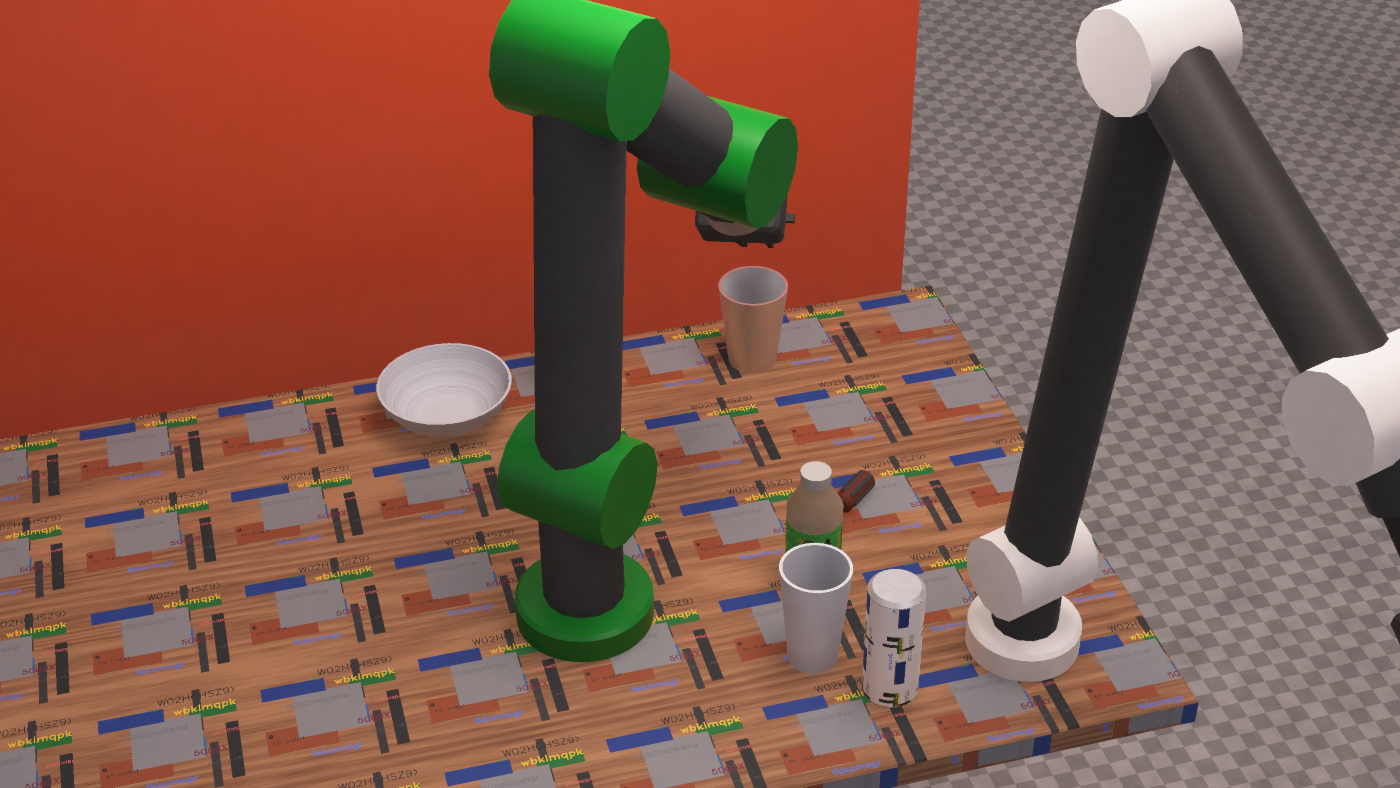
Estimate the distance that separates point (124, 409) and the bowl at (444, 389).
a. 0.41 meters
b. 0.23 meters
a.
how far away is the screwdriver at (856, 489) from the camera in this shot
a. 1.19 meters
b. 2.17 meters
b.
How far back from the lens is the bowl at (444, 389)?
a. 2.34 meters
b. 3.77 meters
a.
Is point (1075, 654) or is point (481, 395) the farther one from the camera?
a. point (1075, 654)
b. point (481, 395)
b.
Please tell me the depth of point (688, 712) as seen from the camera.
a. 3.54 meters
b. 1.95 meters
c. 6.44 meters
b.
